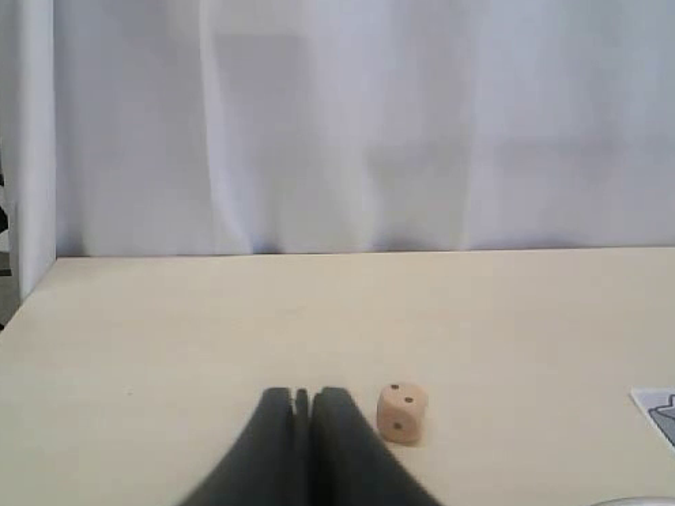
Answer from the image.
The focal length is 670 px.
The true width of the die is 30 mm.
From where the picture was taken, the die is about 422 mm away.
